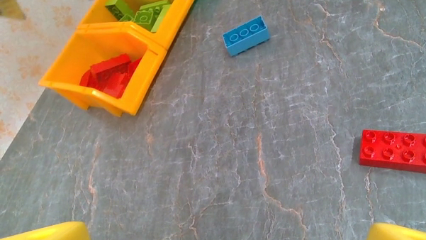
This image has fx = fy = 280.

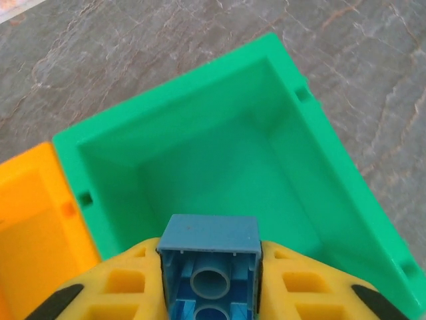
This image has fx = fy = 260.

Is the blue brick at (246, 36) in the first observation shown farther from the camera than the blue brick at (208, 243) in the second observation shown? yes
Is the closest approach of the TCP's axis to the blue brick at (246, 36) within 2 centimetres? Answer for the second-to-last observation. no
